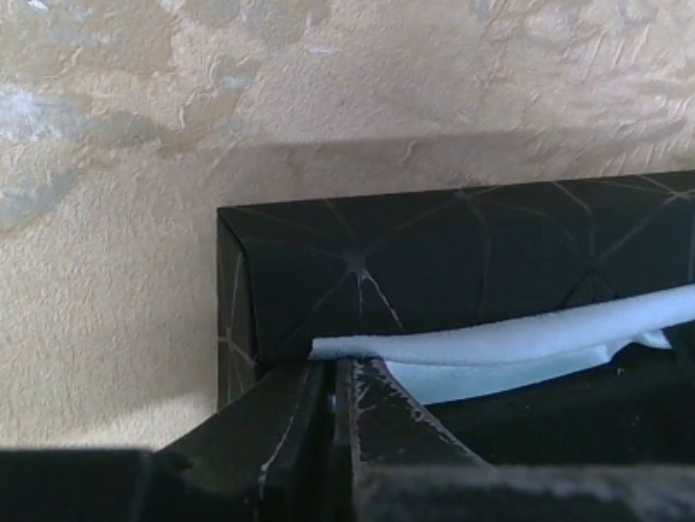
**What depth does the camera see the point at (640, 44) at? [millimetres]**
In this image, the depth of the point at (640, 44) is roughly 160 mm.

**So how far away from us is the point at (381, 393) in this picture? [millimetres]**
The z-distance from the camera to the point at (381, 393) is 98 mm.

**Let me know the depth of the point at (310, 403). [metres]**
From where the picture was taken, the point at (310, 403) is about 0.095 m away.

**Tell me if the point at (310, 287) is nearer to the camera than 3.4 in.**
no

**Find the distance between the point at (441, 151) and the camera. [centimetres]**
Along the camera's viewing axis, the point at (441, 151) is 14.9 cm out.

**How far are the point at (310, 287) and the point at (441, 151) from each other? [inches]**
The segment joining the point at (310, 287) and the point at (441, 151) has a length of 2.0 in.

